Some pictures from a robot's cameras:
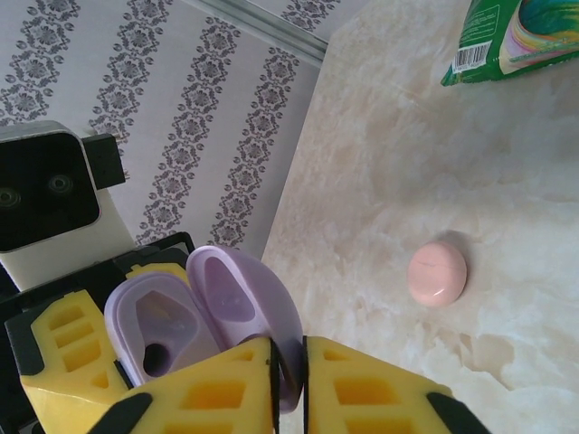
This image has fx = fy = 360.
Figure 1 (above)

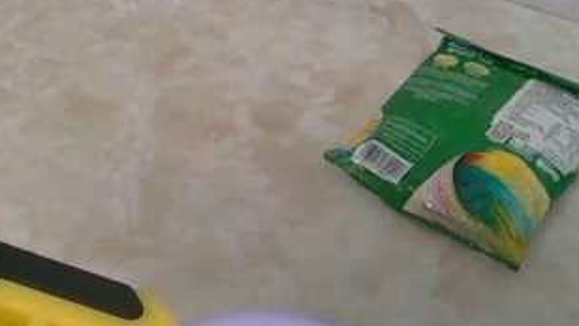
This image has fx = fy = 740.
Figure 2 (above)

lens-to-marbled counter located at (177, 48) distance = 60.8 cm
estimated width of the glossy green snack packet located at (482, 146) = 12.5 cm
